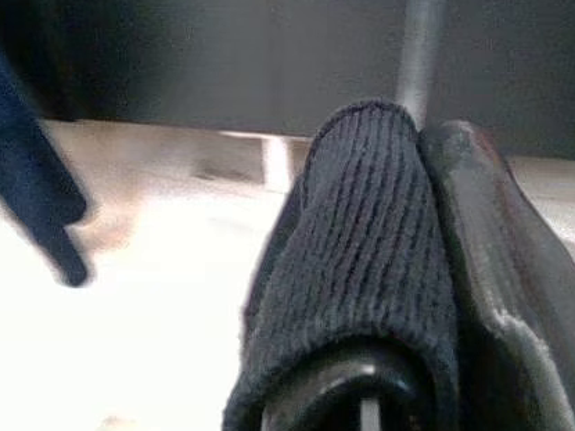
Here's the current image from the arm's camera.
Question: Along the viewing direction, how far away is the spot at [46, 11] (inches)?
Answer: About 36.7 inches

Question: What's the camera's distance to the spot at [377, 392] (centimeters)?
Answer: About 7.0 centimeters

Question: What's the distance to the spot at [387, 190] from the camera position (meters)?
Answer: About 0.065 meters

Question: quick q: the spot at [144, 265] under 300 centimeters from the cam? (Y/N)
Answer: Y

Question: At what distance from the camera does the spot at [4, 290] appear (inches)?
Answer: About 42.8 inches

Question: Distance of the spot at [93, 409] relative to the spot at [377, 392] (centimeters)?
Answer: About 94.7 centimeters

